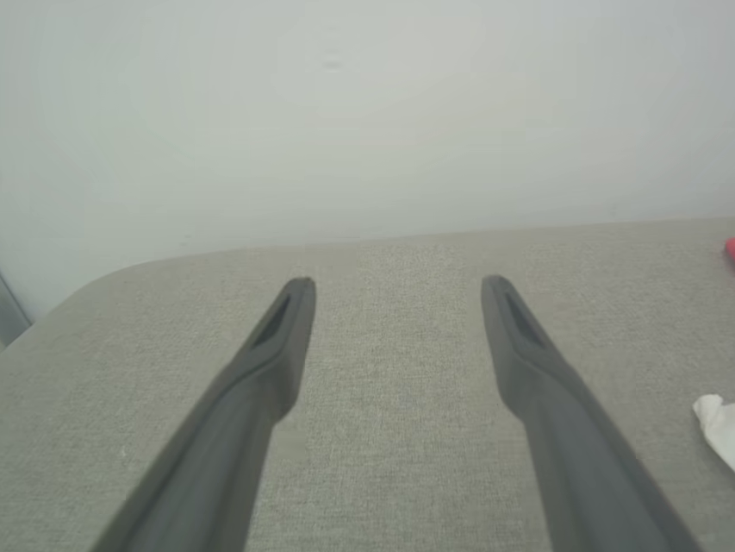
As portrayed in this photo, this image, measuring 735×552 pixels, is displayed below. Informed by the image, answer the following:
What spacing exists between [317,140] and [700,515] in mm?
541

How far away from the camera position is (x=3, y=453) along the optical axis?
0.279m

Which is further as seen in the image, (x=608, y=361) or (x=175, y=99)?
(x=175, y=99)

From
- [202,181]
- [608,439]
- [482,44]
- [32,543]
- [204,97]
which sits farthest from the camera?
[202,181]

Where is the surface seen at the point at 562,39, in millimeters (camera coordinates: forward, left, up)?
(472, -233, 286)

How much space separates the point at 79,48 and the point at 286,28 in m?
0.269

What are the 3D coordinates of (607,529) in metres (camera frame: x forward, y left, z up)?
(0.051, -0.031, -0.033)

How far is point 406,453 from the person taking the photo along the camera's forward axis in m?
0.225

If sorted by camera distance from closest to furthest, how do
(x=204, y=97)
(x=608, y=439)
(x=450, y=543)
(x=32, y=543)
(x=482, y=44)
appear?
(x=608, y=439) < (x=450, y=543) < (x=32, y=543) < (x=482, y=44) < (x=204, y=97)

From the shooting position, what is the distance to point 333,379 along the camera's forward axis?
0.278 meters

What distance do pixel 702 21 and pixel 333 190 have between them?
0.513 meters

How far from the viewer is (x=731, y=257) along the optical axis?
31.5cm

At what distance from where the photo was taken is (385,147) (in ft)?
1.863

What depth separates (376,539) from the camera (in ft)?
0.635

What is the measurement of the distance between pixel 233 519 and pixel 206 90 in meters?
0.593

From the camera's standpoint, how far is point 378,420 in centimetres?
24.5

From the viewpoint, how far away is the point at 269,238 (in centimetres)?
66.3

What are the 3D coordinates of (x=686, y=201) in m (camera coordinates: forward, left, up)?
(0.558, -0.461, 0.108)

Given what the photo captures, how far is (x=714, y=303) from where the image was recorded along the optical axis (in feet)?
0.915

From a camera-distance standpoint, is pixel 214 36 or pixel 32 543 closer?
pixel 32 543

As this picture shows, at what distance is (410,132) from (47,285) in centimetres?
67.7

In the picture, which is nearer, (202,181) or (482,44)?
(482,44)

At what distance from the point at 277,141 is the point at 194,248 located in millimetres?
231
